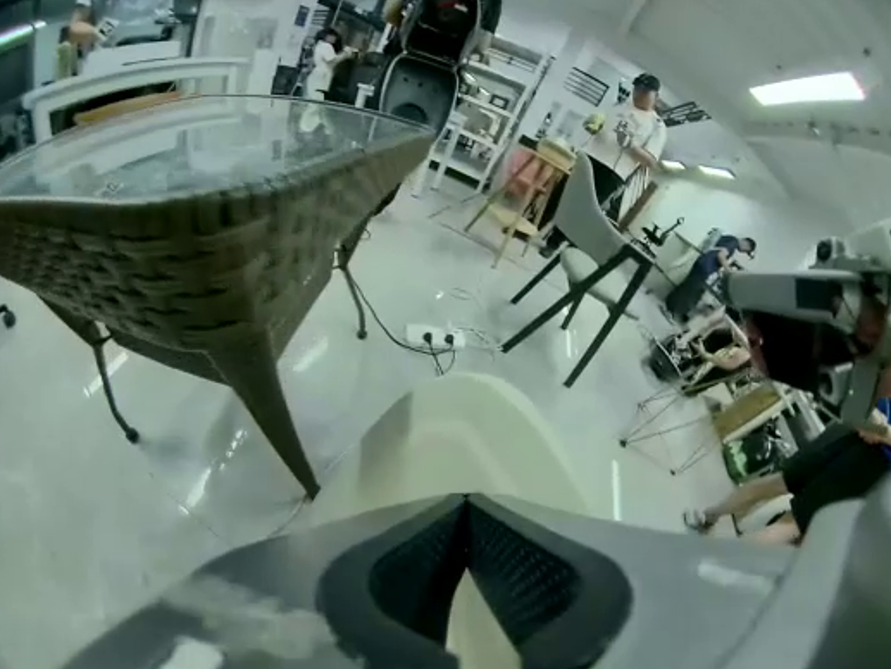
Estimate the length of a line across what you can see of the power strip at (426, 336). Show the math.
True span ≈ 23.0 cm
Edge pixels: (405, 334), (466, 342)
Span in the image = sqrt((466 - 405)^2 + (342 - 334)^2) = 62 px
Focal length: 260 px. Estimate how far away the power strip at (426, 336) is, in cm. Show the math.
Depth = focal length * true span / span in the image = 260 * 23.0 / 62 = 96.5 cm
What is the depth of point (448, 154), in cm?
200.8
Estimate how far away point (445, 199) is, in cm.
216.4
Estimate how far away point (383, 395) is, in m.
0.75
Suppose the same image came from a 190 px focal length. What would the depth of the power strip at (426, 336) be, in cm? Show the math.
Depth = focal length * true span / span in the image = 190 * 23.0 / 62 = 70.5 cm
